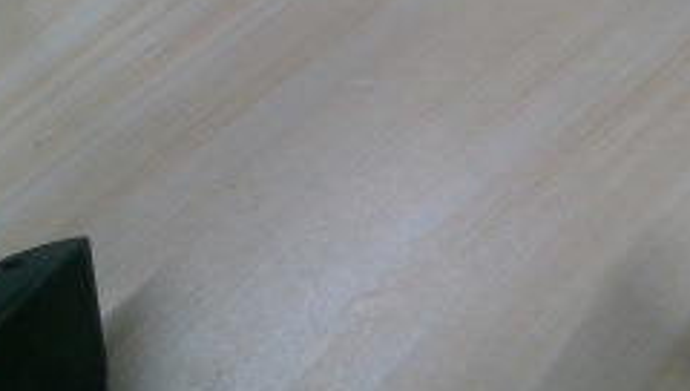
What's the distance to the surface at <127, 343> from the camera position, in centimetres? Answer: 11.9 centimetres
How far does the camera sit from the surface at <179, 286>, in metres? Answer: 0.125 metres
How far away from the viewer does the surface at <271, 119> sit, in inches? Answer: 5.8 inches
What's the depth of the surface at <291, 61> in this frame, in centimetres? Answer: 15.5 centimetres
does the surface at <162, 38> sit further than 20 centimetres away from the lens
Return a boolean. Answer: false
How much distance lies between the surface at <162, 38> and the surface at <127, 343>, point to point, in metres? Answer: 0.079 metres
